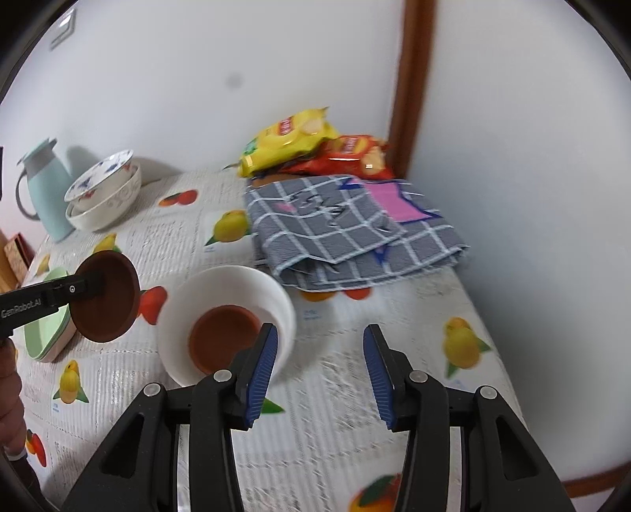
<question>What is the depth value of the point at [320, 63] (metres)? Digits only.</question>
<answer>0.373</answer>
<question>Report the point-to-point distance between the point at [390, 243] and the point at [246, 216]. In metres, please. Digits only.</question>
<answer>0.211</answer>
<question>closer to camera: the point at [482, 413] or the point at [390, 243]?</question>
<answer>point at [482, 413]</answer>
<question>does the point at [339, 65] sit further than 0.3 m away from the lens
True or false?</question>
<answer>True.</answer>
<question>The point at [320, 122] and the point at [320, 63]: distance (metres)? Digits only.</question>
<answer>0.192</answer>
<question>Check if the point at [320, 122] is closer to camera than the point at [446, 353]. True or false?</question>
<answer>False.</answer>
<question>Estimate, in the real 3D scene, the distance from the point at [446, 353] to the point at [339, 65]. In metres, please. Digits only.</question>
<answer>0.554</answer>
<question>Does the point at [246, 216] fall at a range of less than 0.6 m from the camera? True or false?</question>
<answer>True.</answer>
